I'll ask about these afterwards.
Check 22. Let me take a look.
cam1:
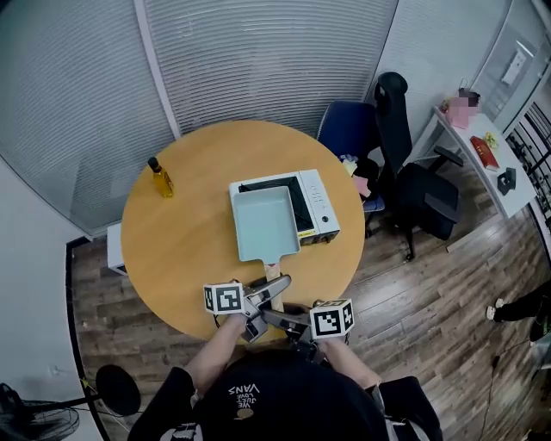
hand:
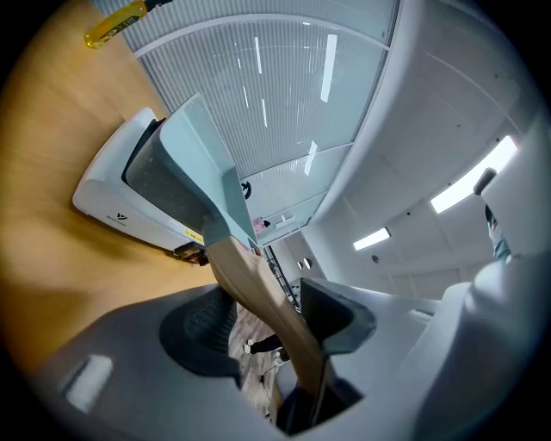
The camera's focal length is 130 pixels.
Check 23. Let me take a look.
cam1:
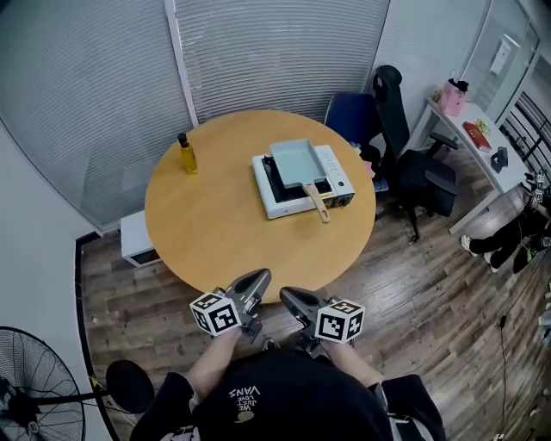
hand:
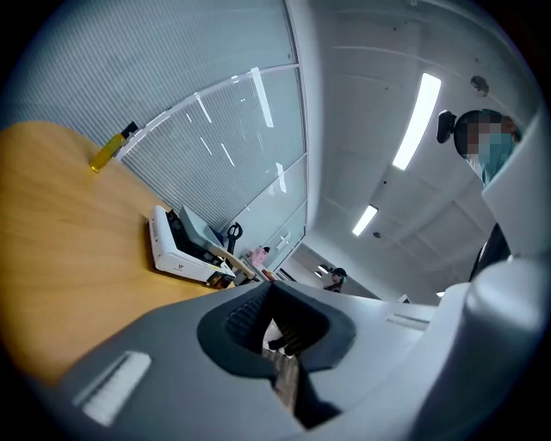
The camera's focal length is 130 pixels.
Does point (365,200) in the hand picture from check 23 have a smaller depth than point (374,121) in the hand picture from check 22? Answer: No
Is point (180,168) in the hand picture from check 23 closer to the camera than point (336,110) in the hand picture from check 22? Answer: Yes
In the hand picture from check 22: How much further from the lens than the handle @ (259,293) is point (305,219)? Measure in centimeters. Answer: 310.3 centimeters
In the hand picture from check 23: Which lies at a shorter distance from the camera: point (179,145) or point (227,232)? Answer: Point (179,145)
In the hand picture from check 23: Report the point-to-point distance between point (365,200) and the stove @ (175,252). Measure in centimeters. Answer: 343.3 centimeters
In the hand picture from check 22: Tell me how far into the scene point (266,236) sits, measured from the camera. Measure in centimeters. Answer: 305.1 centimeters
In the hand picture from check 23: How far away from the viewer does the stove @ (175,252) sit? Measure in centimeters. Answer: 25.3 centimeters
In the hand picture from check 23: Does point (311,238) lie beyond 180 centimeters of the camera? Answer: Yes
